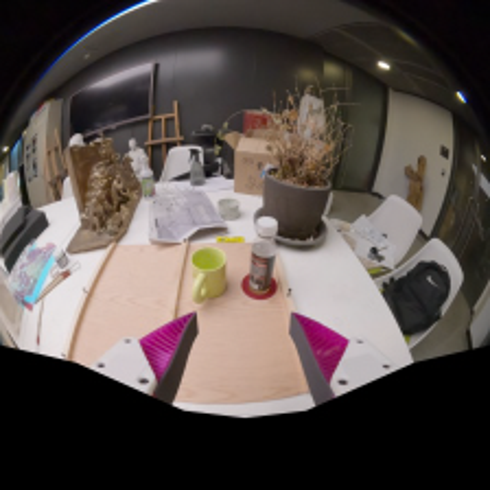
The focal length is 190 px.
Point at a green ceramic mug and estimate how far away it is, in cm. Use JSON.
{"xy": [208, 272], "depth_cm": 38.1}
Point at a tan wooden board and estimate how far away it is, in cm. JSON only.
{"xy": [132, 296], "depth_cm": 41.2}
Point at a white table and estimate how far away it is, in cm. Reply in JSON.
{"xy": [351, 274], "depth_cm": 52.6}
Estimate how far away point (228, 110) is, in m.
1.979
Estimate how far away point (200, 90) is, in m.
1.738
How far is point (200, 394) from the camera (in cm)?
25.6
